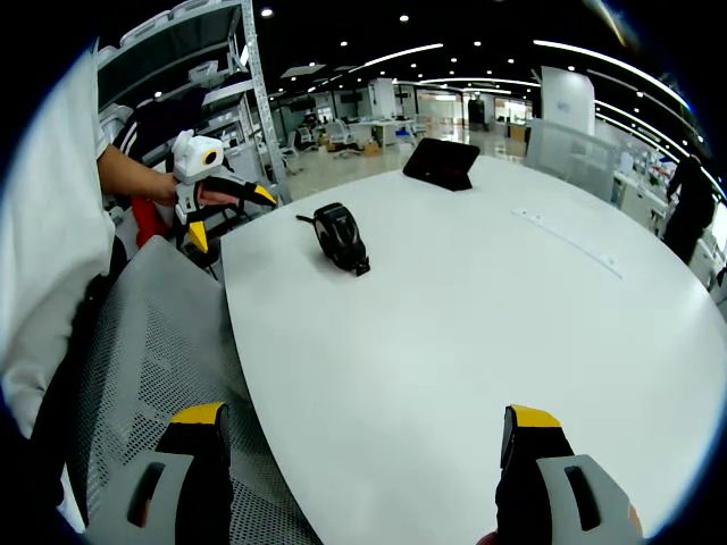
- Which one's nearer, the spot at (x=556, y=181) or the tape measure at pixel (x=342, y=237)?
a) the spot at (x=556, y=181)
b) the tape measure at pixel (x=342, y=237)
- b
- how far away is the spot at (x=498, y=181) from the camera in this shot
a) 1819 mm
b) 588 mm
c) 1034 mm
- b
- How far away does the spot at (x=475, y=135) sit from the point where this was shot?
a) 12018 mm
b) 20651 mm
c) 4070 mm
d) 6993 mm
- c
